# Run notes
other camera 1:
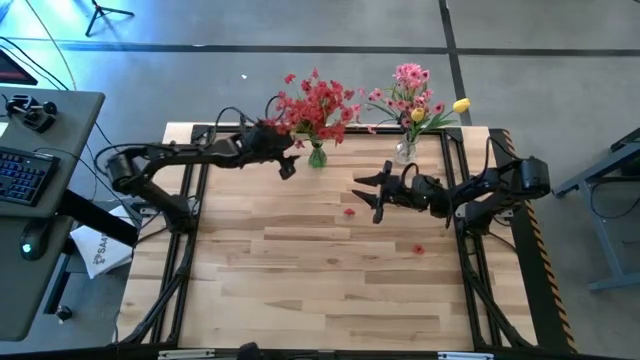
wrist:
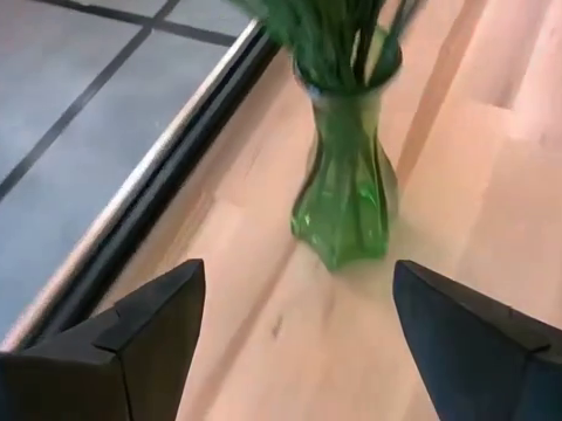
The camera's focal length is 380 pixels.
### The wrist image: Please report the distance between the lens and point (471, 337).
Approx. 74mm

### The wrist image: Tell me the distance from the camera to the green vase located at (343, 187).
Approx. 172mm

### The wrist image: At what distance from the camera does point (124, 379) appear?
Approx. 56mm

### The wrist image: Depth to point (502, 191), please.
Approx. 229mm

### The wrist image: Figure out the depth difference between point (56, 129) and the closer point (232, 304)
Approx. 1436mm

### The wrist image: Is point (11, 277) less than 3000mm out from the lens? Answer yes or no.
Yes

